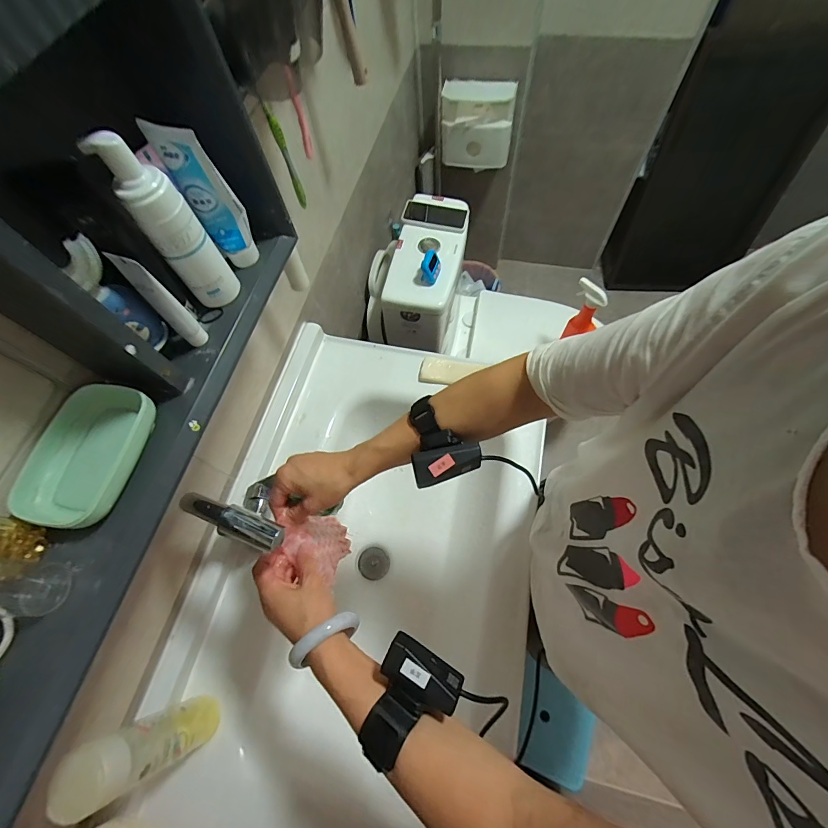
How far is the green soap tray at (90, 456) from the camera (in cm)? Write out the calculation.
Opposite edges: (121, 385), (45, 527)
True size: about 14.3 cm
Size in the image = sqrt((121 - 45)^2 + (527 - 385)^2) = 161 px
Focal length: about 380 px
Distance from the camera = focal length * true size / size in the image = 380 * 14.3 / 161 = 33.8 cm
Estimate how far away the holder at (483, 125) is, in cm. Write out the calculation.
Opposite edges: (479, 80), (479, 171)
True size: about 29.1 cm
Size in the image = 171 - 80 = 91 px
Distance from the camera = focal length * true size / size in the image = 380 * 29.1 / 91 = 121.5 cm
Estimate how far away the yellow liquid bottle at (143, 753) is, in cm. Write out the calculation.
Opposite edges: (46, 804), (217, 701)
True size: about 23.3 cm
Size in the image = sqrt((217 - 46)^2 + (804 - 701)^2) = 200 px
Distance from the camera = focal length * true size / size in the image = 380 * 23.3 / 200 = 44.3 cm
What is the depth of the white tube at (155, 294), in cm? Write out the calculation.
Opposite edges: (109, 253), (202, 345)
True size: about 12.0 cm
Size in the image = sqrt((202 - 109)^2 + (345 - 253)^2) = 131 px
Distance from the camera = focal length * true size / size in the image = 380 * 12.0 / 131 = 34.8 cm
